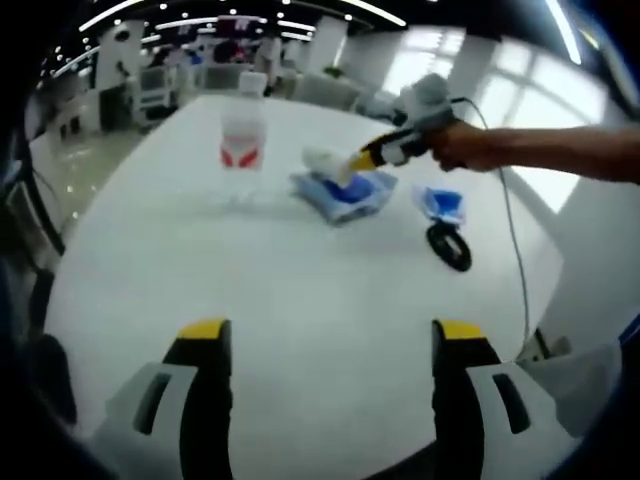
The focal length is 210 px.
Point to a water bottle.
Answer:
(243, 140)

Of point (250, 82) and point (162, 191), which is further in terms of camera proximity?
point (162, 191)

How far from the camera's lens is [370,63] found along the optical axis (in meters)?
3.688

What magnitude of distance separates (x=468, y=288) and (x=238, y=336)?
0.343 metres

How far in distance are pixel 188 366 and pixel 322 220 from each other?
26.0 cm

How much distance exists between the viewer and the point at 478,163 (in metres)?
0.229

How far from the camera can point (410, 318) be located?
0.747ft

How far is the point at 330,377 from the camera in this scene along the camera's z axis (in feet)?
0.521

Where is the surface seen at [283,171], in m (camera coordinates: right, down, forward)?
(-0.082, -0.117, 0.370)

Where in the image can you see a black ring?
(447, 247)

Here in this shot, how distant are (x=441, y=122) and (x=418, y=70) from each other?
12.930 ft

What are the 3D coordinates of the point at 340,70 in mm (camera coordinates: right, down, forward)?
(194, -2675, 2689)

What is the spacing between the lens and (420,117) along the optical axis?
0.228m

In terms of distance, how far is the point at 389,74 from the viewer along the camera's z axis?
3313mm

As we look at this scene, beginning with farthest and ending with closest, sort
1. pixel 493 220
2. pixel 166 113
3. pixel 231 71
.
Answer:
pixel 166 113 → pixel 231 71 → pixel 493 220

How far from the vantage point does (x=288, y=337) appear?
176 mm

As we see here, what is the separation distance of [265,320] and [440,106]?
318 millimetres

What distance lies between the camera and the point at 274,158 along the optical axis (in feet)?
1.303

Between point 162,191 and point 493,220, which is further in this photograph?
point 493,220
